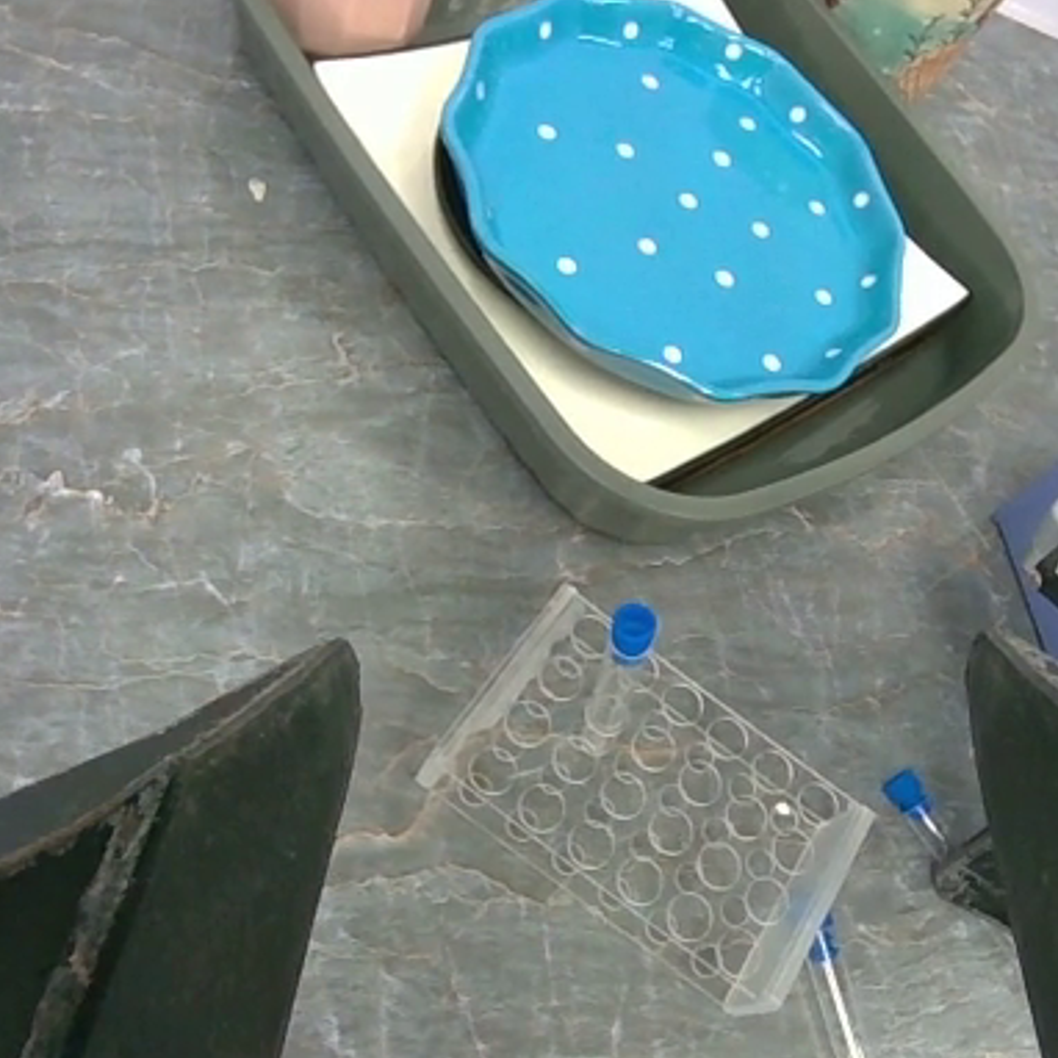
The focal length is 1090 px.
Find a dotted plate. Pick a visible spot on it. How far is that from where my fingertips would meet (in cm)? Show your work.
Where the fingertips would meet: at (662, 667), depth ≈ 14.9 cm
Dotted plate: at (668, 192), depth ≈ 43.9 cm
Forward = object depth - fingertip depth = 43.9 - 14.9 = 29.0 cm
Right of the fingertips ≈ -0.1 cm
Down from the fingertips ≈ -15.6 cm
Distance = √(forward² + right² + down²) = √(29.0² + (-0.1)² + (-15.6)²) = 32.9 cm
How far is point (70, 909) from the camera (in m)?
0.078
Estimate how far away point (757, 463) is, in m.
0.451
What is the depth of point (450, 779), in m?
0.361
